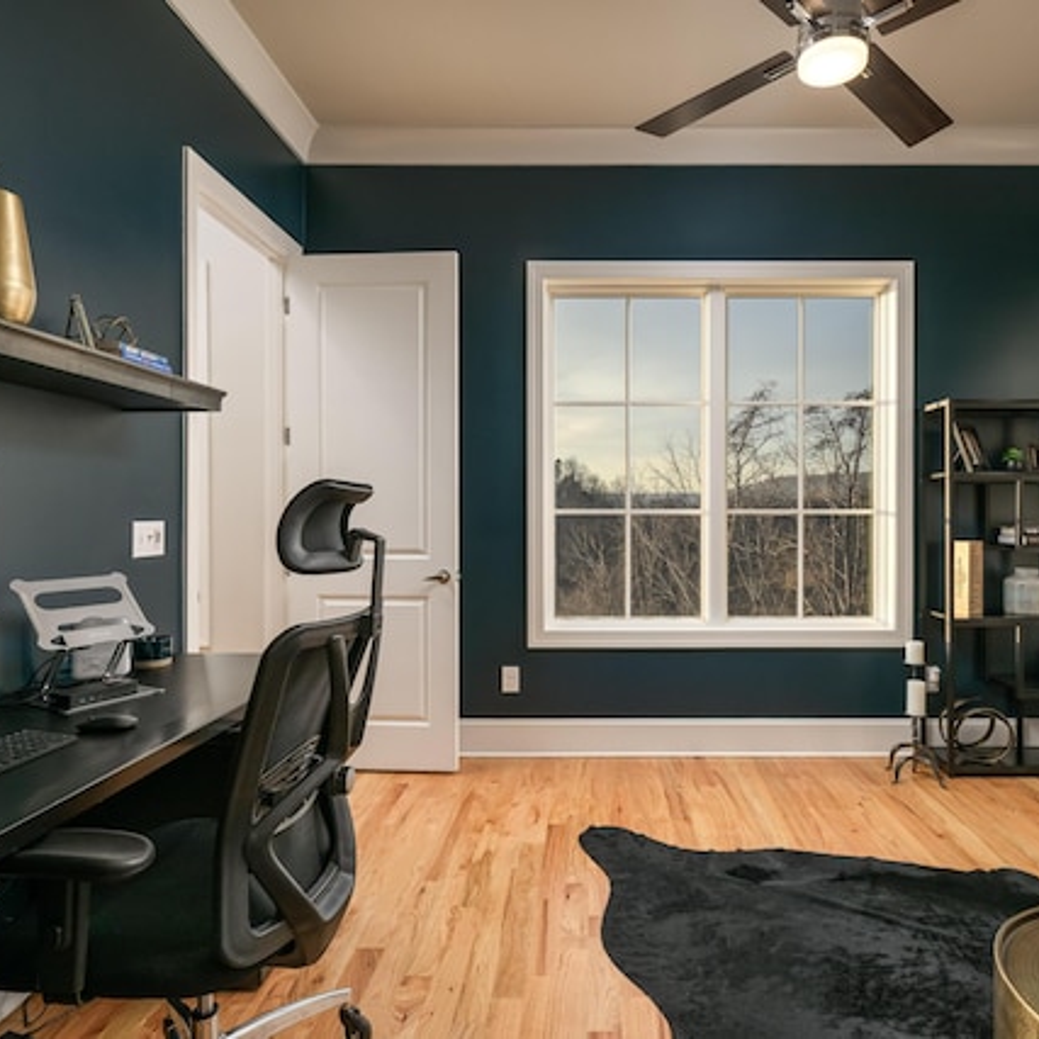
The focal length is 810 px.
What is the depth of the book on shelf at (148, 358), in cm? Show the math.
Edges: (117, 347), (172, 367)
Real size ≈ 15.4 cm
Apparent size = sqrt((172 - 117)^2 + (367 - 347)^2) = 59 px
Distance from the camera = focal length * real size / apparent size = 810 * 15.4 / 59 = 211.4 cm
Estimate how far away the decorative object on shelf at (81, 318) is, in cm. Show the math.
Edges: (72, 294), (94, 348)
Real size ≈ 14.8 cm
Apparent size = sqrt((94 - 72)^2 + (348 - 294)^2) = 58 px
Distance from the camera = focal length * real size / apparent size = 810 * 14.8 / 58 = 206.7 cm
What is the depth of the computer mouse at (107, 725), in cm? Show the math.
Edges: (76, 725), (139, 721)
Real size ≈ 12.8 cm
Apparent size = sqrt((139 - 76)^2 + (725 - 721)^2) = 63 px
Distance from the camera = focal length * real size / apparent size = 810 * 12.8 / 63 = 164.6 cm
